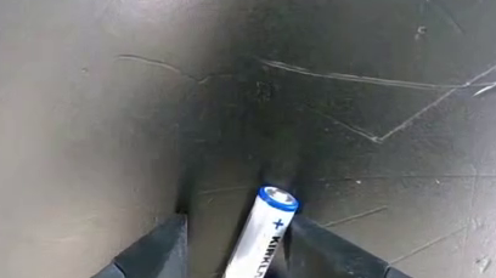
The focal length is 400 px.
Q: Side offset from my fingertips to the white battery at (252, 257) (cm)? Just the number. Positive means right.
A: 0.4
